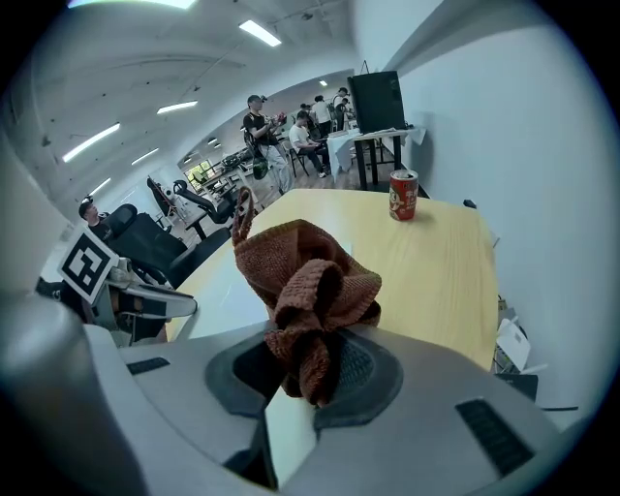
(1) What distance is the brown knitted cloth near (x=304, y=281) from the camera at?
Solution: Depth: 0.081 m.
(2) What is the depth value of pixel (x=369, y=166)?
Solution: The depth is 2.295 m.
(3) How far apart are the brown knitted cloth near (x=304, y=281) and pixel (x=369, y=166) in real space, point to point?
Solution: Estimated: 2.836 m.
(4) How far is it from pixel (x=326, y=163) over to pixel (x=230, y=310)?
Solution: The distance is about 3.202 m.
